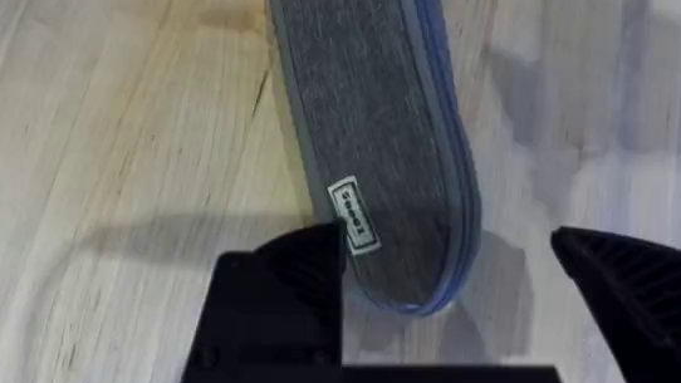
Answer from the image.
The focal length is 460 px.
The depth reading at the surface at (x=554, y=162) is 29.9 cm.
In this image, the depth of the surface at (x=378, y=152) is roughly 21.4 cm.
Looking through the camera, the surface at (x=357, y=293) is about 26.4 cm away.
